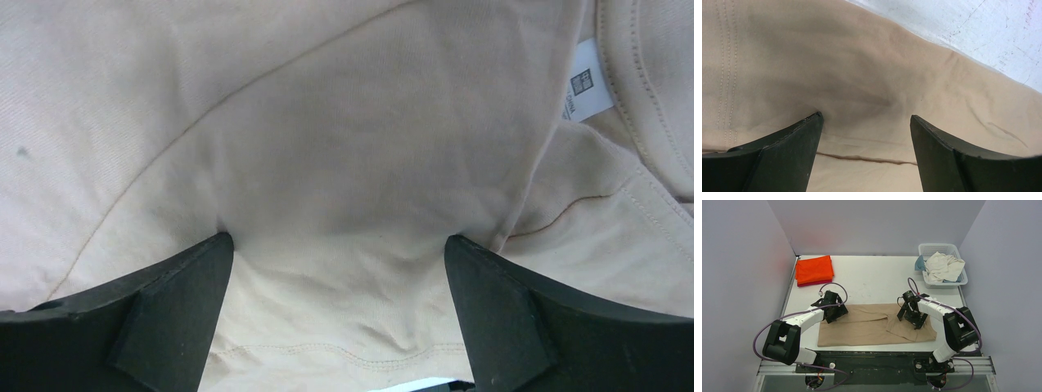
[request] tcp to the white label at column 588, row 81 along the approach axis, how far
Reply in plain English.
[reply] Depth-wise, along the approach, the white label at column 588, row 81 lies in front of the fingers by 1.1 centimetres.
[request] Is the gripper more to the left than the white label at column 588, row 81 is? (yes/no)
[reply] yes
